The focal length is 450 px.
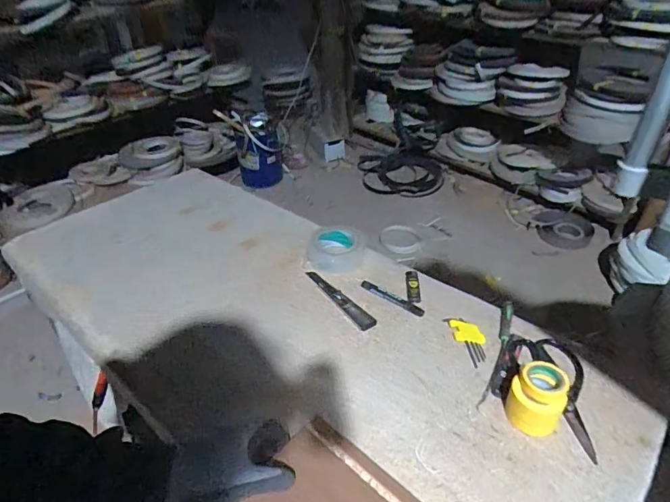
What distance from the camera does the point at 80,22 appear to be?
59.74 inches

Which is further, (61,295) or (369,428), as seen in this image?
(61,295)

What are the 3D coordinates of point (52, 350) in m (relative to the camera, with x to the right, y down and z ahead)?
(-1.314, 0.463, 2.084)

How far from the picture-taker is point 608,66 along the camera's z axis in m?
1.91

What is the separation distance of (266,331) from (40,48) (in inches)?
67.95

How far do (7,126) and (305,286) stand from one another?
1438 mm

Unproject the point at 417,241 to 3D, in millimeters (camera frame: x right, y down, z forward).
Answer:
(450, -50, 2460)

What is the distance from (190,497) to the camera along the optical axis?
440 millimetres

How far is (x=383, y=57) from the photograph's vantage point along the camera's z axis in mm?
2589

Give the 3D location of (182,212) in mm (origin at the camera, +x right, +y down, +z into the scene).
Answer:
(-380, -95, 1114)

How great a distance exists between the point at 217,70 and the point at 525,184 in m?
1.87

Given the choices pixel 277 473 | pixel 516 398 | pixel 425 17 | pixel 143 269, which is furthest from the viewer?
pixel 425 17

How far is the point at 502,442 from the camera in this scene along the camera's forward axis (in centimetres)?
58.9

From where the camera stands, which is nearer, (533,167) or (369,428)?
(369,428)

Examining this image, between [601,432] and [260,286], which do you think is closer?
[601,432]

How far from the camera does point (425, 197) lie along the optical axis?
2.82 metres

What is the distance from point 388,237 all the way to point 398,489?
2.05 metres

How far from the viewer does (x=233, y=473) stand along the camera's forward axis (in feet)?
1.50

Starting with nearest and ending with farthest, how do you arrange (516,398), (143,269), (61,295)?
(516,398) < (61,295) < (143,269)

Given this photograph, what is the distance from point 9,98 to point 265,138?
1320 millimetres

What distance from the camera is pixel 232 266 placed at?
3.149 feet

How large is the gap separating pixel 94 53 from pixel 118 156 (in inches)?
34.80

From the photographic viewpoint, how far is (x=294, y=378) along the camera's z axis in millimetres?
690
